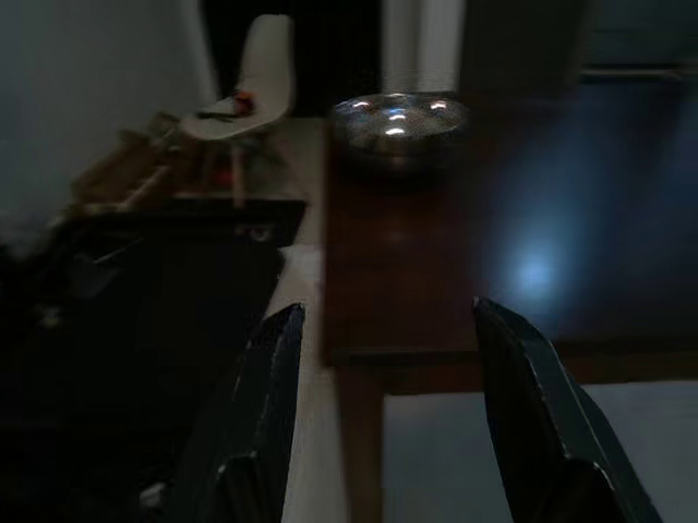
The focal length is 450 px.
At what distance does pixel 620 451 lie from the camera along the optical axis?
2.59 inches

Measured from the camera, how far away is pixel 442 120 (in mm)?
510

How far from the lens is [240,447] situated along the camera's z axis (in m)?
0.07

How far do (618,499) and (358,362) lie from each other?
0.24 metres

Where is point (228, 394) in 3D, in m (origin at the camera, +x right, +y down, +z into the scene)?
(-0.021, 0.023, 0.076)

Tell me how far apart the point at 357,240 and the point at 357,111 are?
0.694 feet

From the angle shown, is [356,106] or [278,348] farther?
[356,106]

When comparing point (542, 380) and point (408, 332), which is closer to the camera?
point (542, 380)

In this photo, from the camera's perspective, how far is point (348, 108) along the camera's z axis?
1.781ft

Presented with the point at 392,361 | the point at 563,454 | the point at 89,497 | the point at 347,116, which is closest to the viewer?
the point at 563,454

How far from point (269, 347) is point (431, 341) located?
225mm

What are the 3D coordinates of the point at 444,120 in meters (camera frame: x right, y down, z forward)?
(0.106, -0.163, 0.508)

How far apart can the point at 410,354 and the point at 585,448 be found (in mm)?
229

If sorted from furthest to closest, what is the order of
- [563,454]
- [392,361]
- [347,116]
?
[347,116]
[392,361]
[563,454]

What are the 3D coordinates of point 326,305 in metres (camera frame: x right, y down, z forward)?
(-0.019, 0.033, 0.333)

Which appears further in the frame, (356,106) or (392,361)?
(356,106)

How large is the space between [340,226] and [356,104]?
206 millimetres

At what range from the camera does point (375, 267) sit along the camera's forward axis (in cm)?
36.5

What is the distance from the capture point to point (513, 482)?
0.261 feet

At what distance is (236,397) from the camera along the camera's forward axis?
7.5cm

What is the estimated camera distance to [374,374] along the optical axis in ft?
0.99

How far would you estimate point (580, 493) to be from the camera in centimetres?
6.5
